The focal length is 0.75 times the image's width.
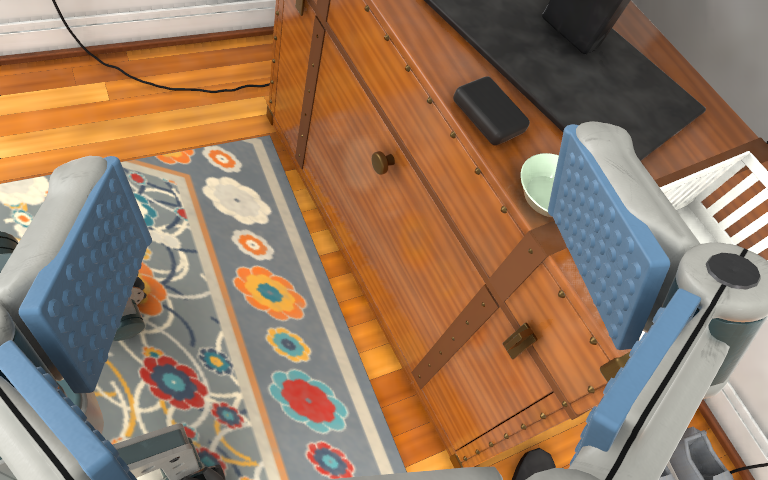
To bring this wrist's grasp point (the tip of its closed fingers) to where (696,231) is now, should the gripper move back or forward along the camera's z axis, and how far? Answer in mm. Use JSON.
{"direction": "forward", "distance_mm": 586}

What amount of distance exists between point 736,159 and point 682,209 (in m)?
0.104

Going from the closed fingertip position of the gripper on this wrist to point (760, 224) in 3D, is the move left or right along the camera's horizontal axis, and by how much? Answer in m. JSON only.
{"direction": "right", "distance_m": 0.437}

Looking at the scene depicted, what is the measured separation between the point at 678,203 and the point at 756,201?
0.079 m

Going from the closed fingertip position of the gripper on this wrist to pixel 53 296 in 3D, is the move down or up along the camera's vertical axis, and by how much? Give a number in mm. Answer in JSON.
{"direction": "down", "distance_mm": 23}

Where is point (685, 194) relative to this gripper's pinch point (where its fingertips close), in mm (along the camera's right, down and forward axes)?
(356, -39, 538)

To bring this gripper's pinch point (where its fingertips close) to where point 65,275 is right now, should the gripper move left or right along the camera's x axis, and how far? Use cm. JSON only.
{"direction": "left", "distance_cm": 4.7}

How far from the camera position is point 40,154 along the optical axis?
1220 millimetres

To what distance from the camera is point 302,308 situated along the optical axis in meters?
1.169

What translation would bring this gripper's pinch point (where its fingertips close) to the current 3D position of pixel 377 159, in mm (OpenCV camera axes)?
(-2, -109, 756)

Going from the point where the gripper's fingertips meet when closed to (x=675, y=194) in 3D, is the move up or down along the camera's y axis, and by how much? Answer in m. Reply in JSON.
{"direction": "up", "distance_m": 0.038}

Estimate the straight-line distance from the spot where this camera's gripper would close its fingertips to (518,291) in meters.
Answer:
0.623

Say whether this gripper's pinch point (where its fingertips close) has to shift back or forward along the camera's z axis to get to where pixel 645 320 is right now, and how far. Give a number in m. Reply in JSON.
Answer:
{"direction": "back", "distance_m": 0.029}

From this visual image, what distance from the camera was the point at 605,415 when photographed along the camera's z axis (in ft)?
0.251

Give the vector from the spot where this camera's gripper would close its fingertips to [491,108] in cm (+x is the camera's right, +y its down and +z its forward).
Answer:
(14.1, -14.9, 58.4)

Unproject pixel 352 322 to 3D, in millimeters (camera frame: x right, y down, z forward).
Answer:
(-64, 167, 1183)

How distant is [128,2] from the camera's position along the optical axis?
132.9 cm

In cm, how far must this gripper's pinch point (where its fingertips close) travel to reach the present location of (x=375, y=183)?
86.0

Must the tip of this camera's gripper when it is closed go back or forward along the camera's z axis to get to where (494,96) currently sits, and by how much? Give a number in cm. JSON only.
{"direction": "forward", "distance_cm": 59.6}

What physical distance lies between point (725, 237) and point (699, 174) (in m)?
0.138
